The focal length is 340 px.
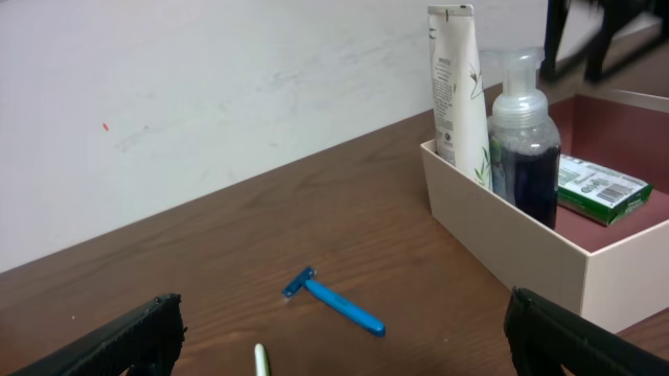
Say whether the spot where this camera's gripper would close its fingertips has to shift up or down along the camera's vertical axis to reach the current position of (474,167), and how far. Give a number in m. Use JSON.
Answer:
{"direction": "up", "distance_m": 0.053}

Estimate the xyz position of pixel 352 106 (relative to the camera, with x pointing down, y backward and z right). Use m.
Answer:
(-0.149, -0.613, 0.029)

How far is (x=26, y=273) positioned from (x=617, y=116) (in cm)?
83.6

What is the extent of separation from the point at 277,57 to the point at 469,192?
40.1 centimetres

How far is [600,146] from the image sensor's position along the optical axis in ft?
1.142

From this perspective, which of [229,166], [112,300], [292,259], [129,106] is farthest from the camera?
[229,166]

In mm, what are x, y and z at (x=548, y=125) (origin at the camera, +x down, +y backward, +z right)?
(-55, -295, 186)

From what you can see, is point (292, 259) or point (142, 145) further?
point (142, 145)

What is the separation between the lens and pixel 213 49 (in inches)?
20.41

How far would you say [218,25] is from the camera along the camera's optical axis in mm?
507

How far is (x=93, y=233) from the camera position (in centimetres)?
59.3

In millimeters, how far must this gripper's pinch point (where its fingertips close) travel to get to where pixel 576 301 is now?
185

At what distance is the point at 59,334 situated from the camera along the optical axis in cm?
39.5

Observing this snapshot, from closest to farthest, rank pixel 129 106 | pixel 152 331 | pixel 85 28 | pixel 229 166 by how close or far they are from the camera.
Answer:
pixel 152 331 → pixel 85 28 → pixel 129 106 → pixel 229 166

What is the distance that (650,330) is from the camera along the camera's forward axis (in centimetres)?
22.4

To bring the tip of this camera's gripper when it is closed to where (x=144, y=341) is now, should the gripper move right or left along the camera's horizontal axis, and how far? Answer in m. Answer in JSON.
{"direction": "left", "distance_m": 0.044}

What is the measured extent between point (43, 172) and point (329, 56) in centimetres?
49.4

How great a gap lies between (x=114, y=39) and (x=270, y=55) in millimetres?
221

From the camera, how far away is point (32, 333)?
41.0cm

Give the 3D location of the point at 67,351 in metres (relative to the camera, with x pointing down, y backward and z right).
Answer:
(0.030, -0.062, -0.050)

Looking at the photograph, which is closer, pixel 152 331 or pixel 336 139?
pixel 152 331

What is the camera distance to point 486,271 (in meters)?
0.303

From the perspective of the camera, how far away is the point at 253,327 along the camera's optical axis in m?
0.324

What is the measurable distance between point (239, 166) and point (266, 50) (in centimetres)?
20.3

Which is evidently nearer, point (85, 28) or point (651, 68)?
point (85, 28)

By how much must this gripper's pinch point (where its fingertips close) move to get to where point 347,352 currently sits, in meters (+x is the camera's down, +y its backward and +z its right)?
(0.100, -0.179, 0.010)

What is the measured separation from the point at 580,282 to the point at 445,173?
13.6 centimetres
